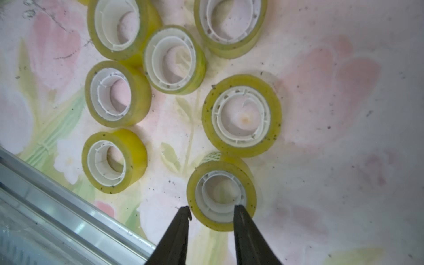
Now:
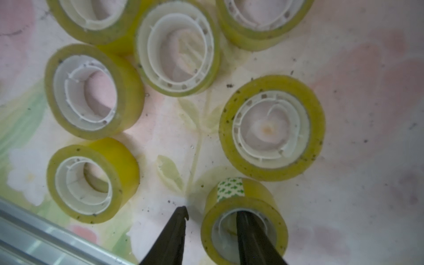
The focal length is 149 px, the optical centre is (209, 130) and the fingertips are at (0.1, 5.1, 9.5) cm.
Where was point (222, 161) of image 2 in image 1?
[210, 146]
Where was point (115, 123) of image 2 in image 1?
[129, 114]
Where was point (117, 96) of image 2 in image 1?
[131, 95]
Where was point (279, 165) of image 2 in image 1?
[249, 145]
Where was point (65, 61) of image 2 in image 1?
[98, 72]
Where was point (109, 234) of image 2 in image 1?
[123, 210]
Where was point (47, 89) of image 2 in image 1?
[86, 92]
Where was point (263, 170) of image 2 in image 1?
[236, 148]
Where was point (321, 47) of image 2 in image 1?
[283, 52]
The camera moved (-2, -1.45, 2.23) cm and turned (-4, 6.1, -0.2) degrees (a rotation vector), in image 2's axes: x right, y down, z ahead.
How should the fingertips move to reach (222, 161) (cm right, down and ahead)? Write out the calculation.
In image 1: (210, 146)
Lens distortion: small
With the camera's turn undone = (210, 146) rotated by (4, -6.1, 0.2) degrees = (194, 136)
Shift in x = 194 - 222 = -28 px
Pixels from centre = 194 - 209 = -15 px
Depth = (focal length · move right - pixels from centre · move ahead) / shift = (149 · (-2) - (-15) · 2.23) / (-28) = (-298 - (-33.45)) / (-28) = -264.55 / (-28) = 9.4 cm
Right of the camera ≈ 0.8 cm
Down from the camera ≈ 1.8 cm
From the fingertips = (right, down, depth) - fingertips = (0.8, 1.8, 9.4) - (0.1, 5.1, 9.5) = (0.7, -3.3, -0.1) cm
Between the fingers? no
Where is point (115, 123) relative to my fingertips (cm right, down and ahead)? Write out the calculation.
In image 1: (129, 114)
Lens distortion: small
With the camera's turn undone = (129, 114) rotated by (4, -6.1, 0.2) degrees = (106, 102)
Shift in y = 102 - 123 = -21 px
Pixels from centre = 102 - 130 = -28 px
Depth = (focal length · move down - pixels from centre · move ahead) / shift = (149 · (-1.45) - (-28) · 2.23) / (-21) = (-216.05 - (-62.44)) / (-21) = -153.61 / (-21) = 7.3 cm
Right of the camera = (x - centre x) · depth / focal length = (115 - 209) · 7.3 / 149 = -4.6 cm
Down from the camera = (y - centre y) · depth / focal length = (123 - 130) · 7.3 / 149 = -0.3 cm
From the fingertips = (right, down, depth) - fingertips = (-4.6, -0.3, 7.3) - (0.1, 5.1, 9.5) = (-4.7, -5.4, -2.2) cm
Between the fingers? no
